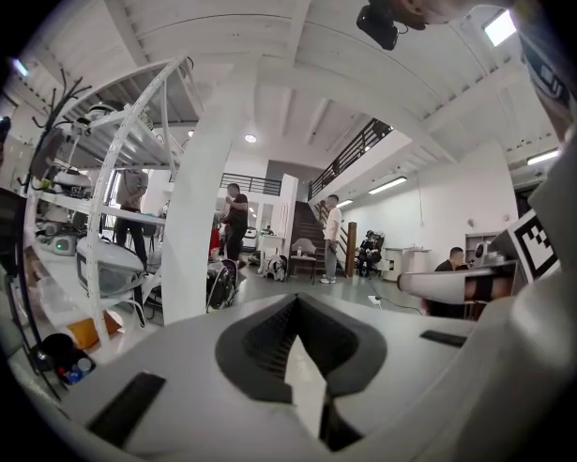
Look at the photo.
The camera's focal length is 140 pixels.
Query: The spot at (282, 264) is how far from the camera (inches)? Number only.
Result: 87.9
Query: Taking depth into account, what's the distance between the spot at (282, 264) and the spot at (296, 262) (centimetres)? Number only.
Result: 42.6
